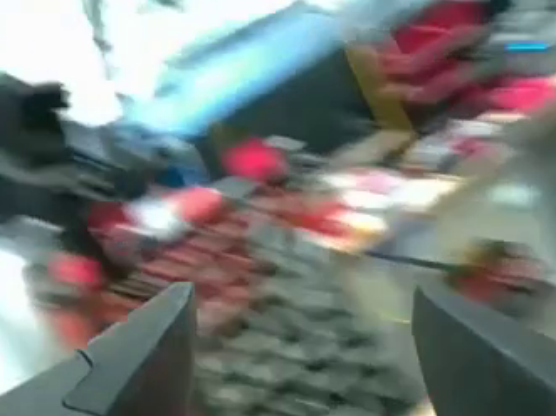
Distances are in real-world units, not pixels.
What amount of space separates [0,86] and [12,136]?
0.047 m

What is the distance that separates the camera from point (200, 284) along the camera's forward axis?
7.393ft

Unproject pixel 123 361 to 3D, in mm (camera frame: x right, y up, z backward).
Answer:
(-20, -20, -69)

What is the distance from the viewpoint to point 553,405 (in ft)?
0.213

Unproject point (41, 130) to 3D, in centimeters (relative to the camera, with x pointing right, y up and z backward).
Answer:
(-19.6, 6.4, -43.5)

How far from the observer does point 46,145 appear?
427mm

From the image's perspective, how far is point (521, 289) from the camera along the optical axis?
2.542m

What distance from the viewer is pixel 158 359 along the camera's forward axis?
77mm

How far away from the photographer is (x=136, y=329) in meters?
0.080

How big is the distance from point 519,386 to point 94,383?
54 millimetres

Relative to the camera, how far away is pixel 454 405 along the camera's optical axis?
8.9 centimetres

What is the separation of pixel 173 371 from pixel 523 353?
5.1 centimetres

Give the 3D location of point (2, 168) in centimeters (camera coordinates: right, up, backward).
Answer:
(-20.3, 2.9, -38.7)

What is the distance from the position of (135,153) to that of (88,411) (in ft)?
1.320

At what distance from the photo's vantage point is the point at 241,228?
227.6 centimetres

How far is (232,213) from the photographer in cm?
226.9
